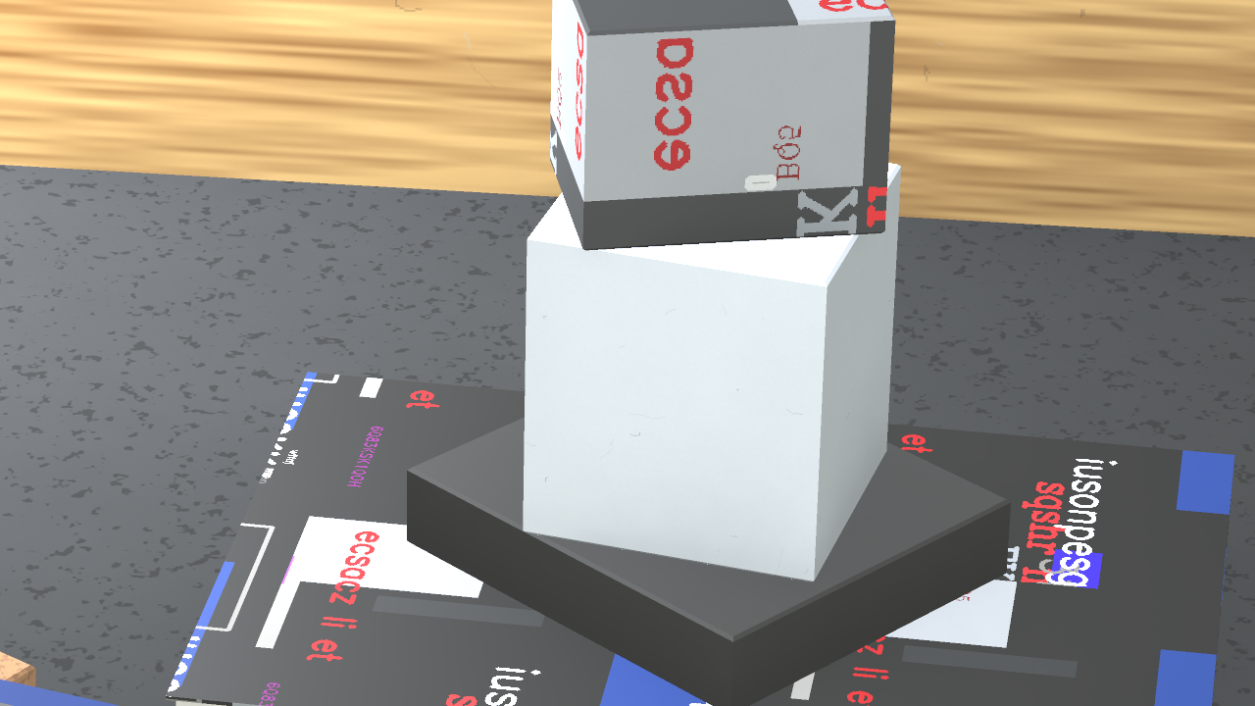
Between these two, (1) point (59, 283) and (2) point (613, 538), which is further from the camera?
(1) point (59, 283)

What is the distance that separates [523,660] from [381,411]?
125 mm

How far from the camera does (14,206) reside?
1.456 metres

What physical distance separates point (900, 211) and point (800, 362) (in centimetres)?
31.0

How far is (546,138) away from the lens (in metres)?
1.461

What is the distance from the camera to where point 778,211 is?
1.161 meters

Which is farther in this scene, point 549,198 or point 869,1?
point 549,198

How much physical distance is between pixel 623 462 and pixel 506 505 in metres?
0.041

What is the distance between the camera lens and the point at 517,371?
4.511ft

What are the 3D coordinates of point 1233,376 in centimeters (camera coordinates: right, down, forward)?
(16.3, 0.6, 138.1)

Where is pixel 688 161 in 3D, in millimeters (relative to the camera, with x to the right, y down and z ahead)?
(14, -43, 1152)

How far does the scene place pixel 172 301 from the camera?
55.38 inches

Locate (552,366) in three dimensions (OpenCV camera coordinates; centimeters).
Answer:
(-1.7, 0.3, 117.8)

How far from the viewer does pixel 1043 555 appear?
1239 millimetres

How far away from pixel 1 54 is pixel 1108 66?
12.34 inches

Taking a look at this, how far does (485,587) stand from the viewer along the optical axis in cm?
121.9

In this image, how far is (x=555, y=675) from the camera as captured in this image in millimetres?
1185

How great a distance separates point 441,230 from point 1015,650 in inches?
12.02

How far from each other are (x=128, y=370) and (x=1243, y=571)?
0.303 metres

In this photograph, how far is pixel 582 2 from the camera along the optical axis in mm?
1147
